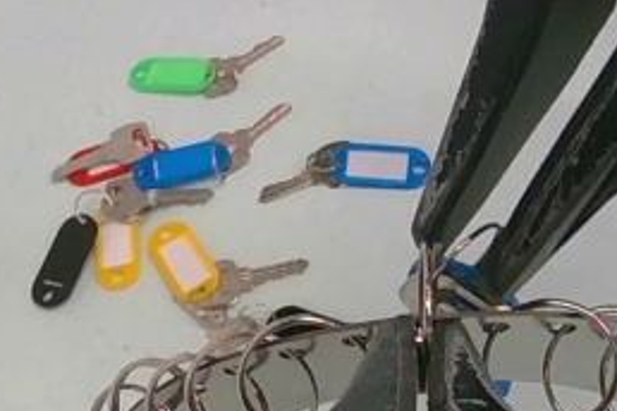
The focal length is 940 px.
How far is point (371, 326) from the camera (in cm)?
15.5
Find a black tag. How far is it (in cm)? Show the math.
Position in the image: (60, 268)
Endpoints: (42, 307), (88, 215)
Apparent size = √((88 − 42)² + (307 − 215)²) = 103 px
True size ≈ 4.9 cm
Depth = focal length × true size ÷ apparent size = 940 × 4.9 ÷ 103 = 44.7 cm
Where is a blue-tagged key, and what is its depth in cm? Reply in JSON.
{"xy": [343, 166], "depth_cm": 46.0}
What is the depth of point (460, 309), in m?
0.16
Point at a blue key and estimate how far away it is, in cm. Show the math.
Position in the image: (199, 161)
Endpoints: (132, 176), (230, 155)
Apparent size = √((230 − 132)² + (176 − 155)²) = 100 px
True size ≈ 5.0 cm
Depth = focal length × true size ÷ apparent size = 940 × 5.0 ÷ 100 = 47.0 cm
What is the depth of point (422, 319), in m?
0.15
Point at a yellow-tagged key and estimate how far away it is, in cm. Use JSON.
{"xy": [178, 252], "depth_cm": 44.3}
